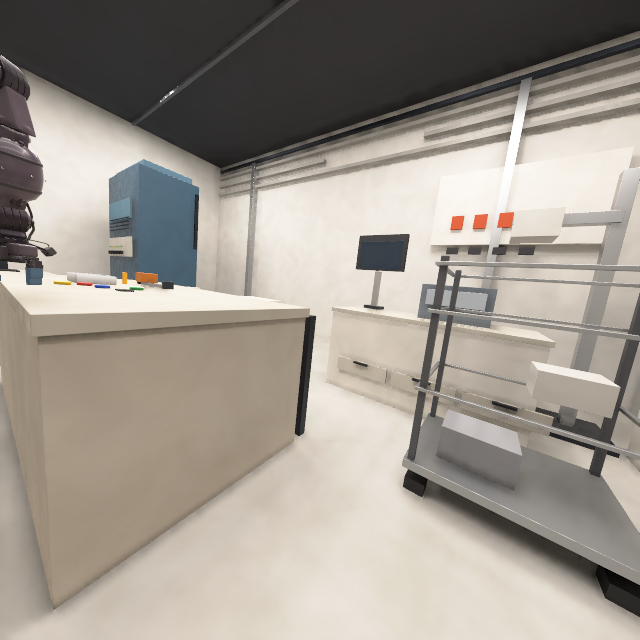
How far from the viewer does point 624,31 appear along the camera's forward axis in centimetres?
220.7

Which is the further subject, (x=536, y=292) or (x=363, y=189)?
(x=363, y=189)

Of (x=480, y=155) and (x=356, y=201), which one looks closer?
(x=480, y=155)

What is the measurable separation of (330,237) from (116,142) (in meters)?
4.19

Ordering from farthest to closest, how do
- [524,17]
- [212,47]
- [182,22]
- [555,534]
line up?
[212,47] > [182,22] > [524,17] > [555,534]

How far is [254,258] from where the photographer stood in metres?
5.34

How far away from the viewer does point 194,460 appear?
89.7 centimetres

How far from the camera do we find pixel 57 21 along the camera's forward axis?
2.67m

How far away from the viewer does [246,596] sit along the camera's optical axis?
70.1 centimetres

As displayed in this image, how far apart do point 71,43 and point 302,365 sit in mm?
4878

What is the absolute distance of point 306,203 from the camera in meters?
4.44

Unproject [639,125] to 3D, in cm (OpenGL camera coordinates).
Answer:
(294.1, 179.0, -221.7)

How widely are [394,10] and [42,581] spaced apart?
4.20 metres

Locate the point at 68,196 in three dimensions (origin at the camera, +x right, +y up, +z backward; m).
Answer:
(-4.109, 2.018, -3.936)

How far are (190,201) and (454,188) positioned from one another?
3.81 meters

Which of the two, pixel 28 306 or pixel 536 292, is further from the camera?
pixel 536 292

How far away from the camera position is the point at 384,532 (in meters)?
0.93

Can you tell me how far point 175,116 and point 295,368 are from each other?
5.19 m

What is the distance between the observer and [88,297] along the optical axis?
0.84 metres

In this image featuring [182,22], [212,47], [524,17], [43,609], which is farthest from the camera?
[212,47]

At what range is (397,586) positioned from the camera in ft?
2.50

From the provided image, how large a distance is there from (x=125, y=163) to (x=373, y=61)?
452.5cm

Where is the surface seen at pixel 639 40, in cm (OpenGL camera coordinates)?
(280.6, 245.5, -211.6)
